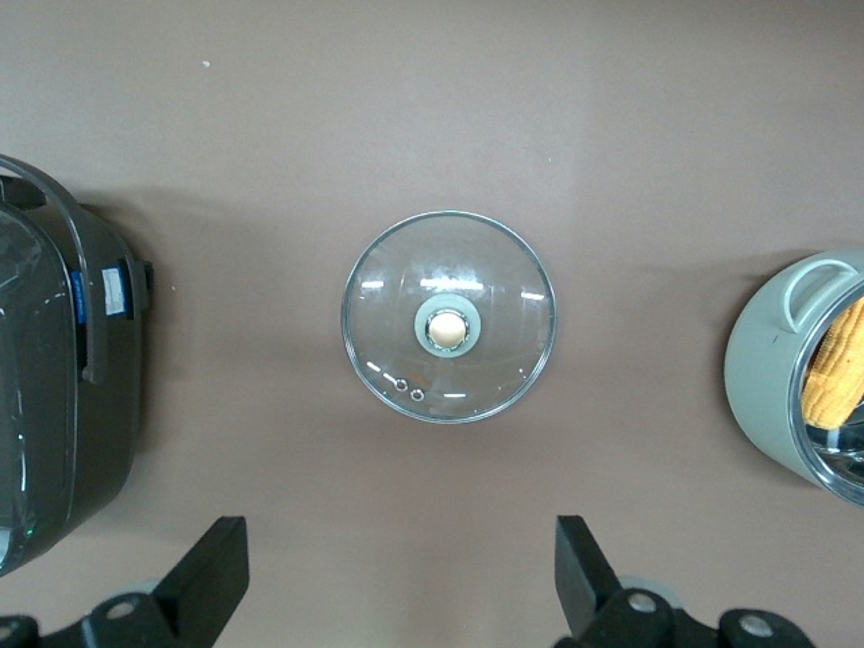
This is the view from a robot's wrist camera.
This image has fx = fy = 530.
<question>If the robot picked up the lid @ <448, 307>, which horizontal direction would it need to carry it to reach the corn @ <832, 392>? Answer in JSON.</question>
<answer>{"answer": "right"}</answer>
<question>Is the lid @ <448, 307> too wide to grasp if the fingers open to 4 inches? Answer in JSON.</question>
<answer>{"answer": true}</answer>
